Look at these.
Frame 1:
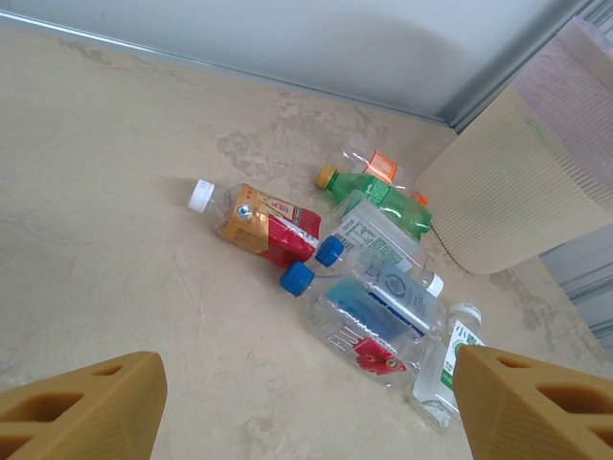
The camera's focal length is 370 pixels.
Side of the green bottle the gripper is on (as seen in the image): left
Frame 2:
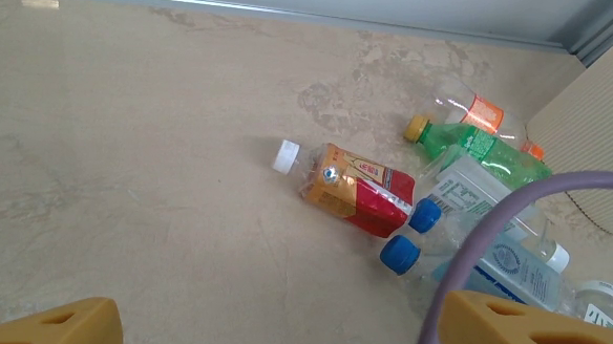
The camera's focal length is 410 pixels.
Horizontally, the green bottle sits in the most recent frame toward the right.
